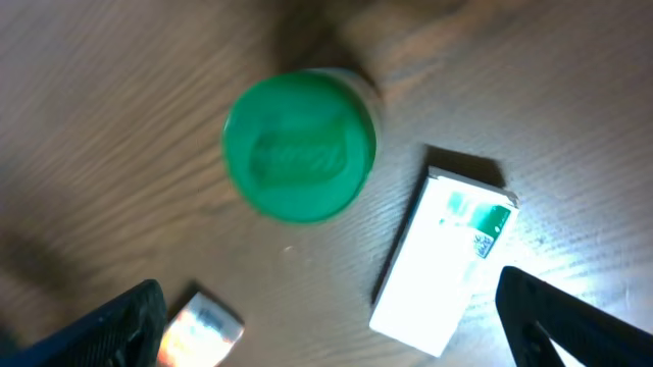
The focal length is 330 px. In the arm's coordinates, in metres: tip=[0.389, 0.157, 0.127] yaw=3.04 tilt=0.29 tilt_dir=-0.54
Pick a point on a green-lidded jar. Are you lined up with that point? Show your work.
Green-lidded jar: pixel (299, 145)
Where the gripper would land: (378, 174)
Offset right in the picture ≈ -0.024 m
Offset up in the picture ≈ 0.036 m
Picture right, in the arm's axes = (cos(yaw), sin(yaw)) = (cos(3.04), sin(3.04)) = (-0.995, 0.101)
Picture up, in the arm's axes = (-sin(yaw), cos(yaw)) = (-0.101, -0.995)
Move = offset right * picture right + offset up * picture up = -0.024 * (-0.995, 0.101) + 0.036 * (-0.101, -0.995) = (0.020, -0.038) m
Goal = tip + move = (0.389, 0.157) + (0.020, -0.038) = (0.409, 0.119) m
Length of the move = sqrt(0.020^2 + (-0.038)^2) = 0.043 m
Lined up (within 0.02 m)? 0.043 >= 0.02, so no
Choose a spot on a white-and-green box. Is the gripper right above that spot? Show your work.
White-and-green box: pixel (440, 267)
Where the gripper would land: (378, 174)
Offset right in the picture ≈ 0.043 m
Offset up in the picture ≈ -0.052 m
Picture right, in the arm's axes = (cos(yaw), sin(yaw)) = (cos(3.04), sin(3.04)) = (-0.995, 0.101)
Picture up, in the arm's axes = (-sin(yaw), cos(yaw)) = (-0.101, -0.995)
Move = offset right * picture right + offset up * picture up = 0.043 * (-0.995, 0.101) + (-0.052) * (-0.101, -0.995) = (-0.038, 0.056) m
Goal = tip + move = (0.389, 0.157) + (-0.038, 0.056) = (0.351, 0.213) m
Length of the move = sqrt((-0.038)^2 + 0.056^2) = 0.068 m
Lined up (within 0.02 m)? 0.068 >= 0.02, so no
